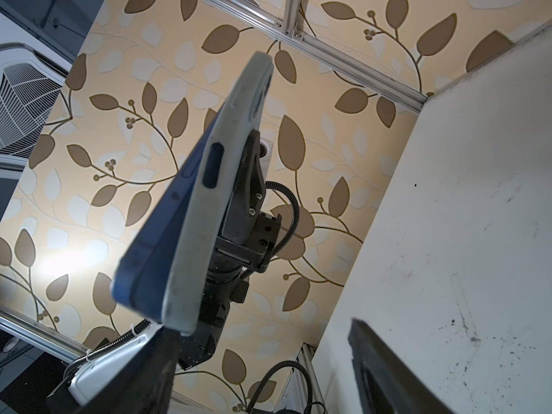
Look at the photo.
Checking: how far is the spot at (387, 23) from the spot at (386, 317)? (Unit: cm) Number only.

55.9

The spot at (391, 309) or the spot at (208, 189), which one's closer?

spot at (208, 189)

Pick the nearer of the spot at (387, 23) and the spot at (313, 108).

spot at (387, 23)

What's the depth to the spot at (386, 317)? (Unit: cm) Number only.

42.0

